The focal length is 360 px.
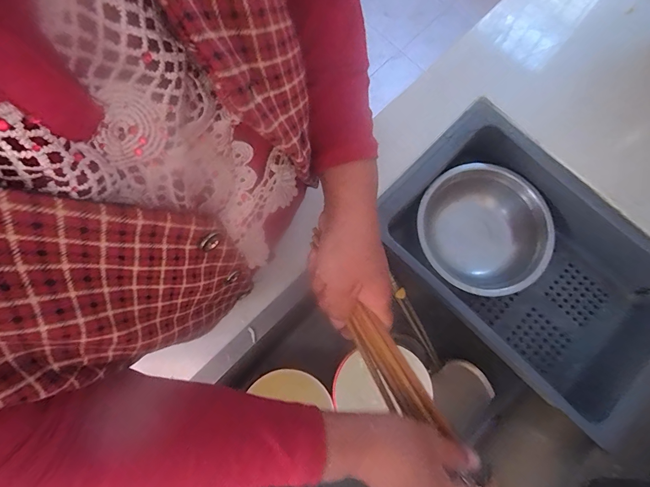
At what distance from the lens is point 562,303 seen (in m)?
0.528

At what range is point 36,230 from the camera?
15.1 centimetres

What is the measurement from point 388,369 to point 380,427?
0.179ft

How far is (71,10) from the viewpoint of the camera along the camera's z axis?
131mm

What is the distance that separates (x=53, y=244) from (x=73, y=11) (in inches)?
3.72

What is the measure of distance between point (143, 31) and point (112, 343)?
175 mm

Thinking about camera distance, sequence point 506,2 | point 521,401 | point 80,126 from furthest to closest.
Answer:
point 506,2 → point 521,401 → point 80,126

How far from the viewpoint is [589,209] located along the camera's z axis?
482 millimetres

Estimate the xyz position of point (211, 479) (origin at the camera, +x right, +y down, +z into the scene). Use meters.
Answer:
(-0.080, 0.167, 0.255)

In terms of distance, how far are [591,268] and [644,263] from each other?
7.1 centimetres

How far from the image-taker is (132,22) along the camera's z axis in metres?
0.141

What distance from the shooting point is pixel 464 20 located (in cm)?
149.4

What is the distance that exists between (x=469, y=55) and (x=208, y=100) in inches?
52.36

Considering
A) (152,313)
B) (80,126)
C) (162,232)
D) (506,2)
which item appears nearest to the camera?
(80,126)

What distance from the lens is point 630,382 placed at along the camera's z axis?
0.461 metres

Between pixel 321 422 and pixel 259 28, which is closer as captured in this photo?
pixel 259 28

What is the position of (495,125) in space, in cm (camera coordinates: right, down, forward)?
(23.7, -16.5, 50.1)

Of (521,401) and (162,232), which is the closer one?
(162,232)

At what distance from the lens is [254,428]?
27.2 cm

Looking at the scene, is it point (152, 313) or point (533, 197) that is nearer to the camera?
point (152, 313)

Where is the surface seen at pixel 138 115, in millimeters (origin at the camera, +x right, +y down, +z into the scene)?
(-89, -61, 171)

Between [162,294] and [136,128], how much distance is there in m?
0.109

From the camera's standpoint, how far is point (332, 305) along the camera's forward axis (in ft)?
1.066
